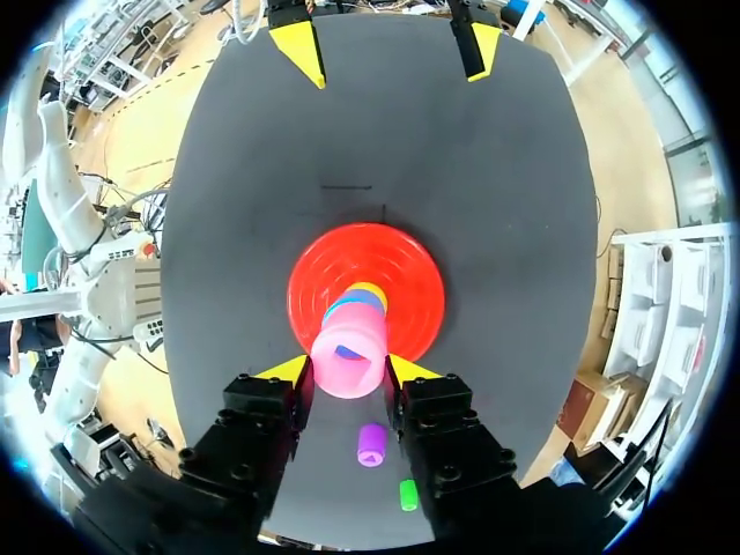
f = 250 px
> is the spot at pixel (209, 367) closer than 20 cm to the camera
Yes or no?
No.
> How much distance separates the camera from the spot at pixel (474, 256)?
Relative to the camera, the spot at pixel (474, 256) sits at a depth of 26 cm.
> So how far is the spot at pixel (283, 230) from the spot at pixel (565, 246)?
The distance from the spot at pixel (283, 230) to the spot at pixel (565, 246) is 37 cm.
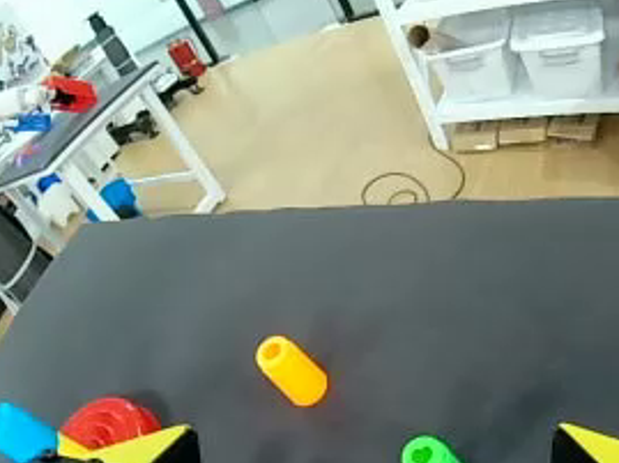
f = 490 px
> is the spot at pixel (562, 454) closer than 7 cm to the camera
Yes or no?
No.
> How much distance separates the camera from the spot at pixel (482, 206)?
Relative to the camera, the spot at pixel (482, 206) sits at a depth of 40 cm.
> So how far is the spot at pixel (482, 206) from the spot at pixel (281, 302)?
The distance from the spot at pixel (482, 206) to the spot at pixel (281, 302) is 20 cm.
